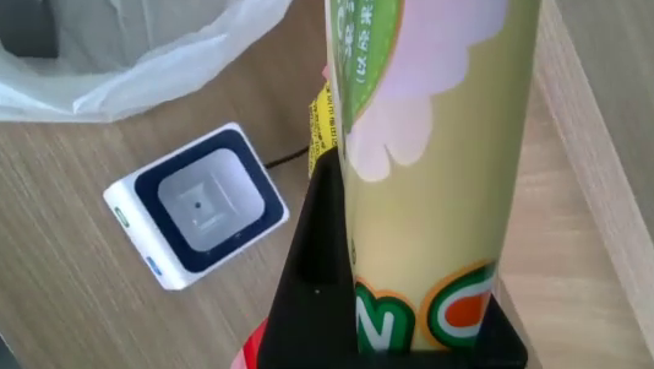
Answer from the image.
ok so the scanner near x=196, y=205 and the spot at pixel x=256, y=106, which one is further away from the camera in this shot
spot at pixel x=256, y=106
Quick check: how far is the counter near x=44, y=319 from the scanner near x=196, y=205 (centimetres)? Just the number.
14
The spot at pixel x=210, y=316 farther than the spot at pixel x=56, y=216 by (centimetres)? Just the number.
5
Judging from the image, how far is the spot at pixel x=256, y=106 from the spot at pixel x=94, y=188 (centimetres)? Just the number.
16
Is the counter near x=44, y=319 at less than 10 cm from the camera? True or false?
False.
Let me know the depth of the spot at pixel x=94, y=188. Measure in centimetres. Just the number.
32
